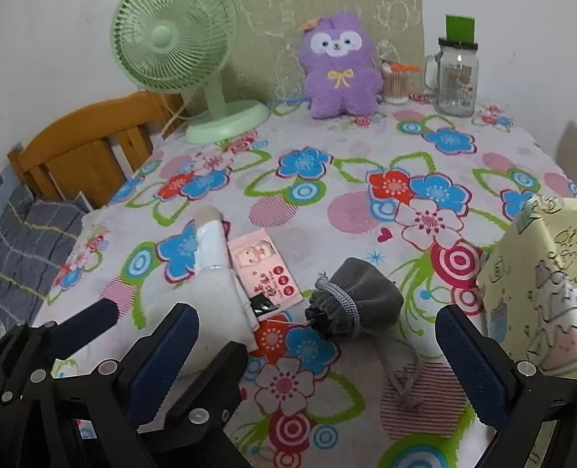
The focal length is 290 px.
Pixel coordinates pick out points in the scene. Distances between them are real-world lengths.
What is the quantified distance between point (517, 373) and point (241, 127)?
50.8cm

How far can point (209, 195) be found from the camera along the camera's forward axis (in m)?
0.355

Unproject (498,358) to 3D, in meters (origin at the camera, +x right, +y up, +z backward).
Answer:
(0.063, -0.040, -0.065)

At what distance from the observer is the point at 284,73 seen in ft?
1.796

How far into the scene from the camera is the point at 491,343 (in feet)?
0.237

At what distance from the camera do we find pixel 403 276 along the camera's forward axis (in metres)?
0.216

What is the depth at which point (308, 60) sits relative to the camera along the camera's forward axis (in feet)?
1.450

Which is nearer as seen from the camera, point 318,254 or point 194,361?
point 194,361

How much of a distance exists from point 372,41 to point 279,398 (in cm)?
60.5

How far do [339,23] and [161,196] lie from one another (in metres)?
0.435

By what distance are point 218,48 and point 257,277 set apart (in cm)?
33.9

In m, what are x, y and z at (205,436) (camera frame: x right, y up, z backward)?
(-0.027, -0.062, -0.070)

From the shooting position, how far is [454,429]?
0.405ft

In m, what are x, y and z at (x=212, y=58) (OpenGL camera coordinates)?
(-0.121, 0.260, -0.363)

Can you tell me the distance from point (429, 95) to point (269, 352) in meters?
0.581

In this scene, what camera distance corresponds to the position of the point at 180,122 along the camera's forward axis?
615mm

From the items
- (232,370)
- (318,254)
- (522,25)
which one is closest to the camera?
(232,370)

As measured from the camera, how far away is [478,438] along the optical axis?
11.3 cm

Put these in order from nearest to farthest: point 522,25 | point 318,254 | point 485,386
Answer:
1. point 485,386
2. point 318,254
3. point 522,25

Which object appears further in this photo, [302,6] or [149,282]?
[302,6]

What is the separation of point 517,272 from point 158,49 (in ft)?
1.563

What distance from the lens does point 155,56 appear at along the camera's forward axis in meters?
0.333

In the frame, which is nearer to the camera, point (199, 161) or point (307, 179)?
point (307, 179)
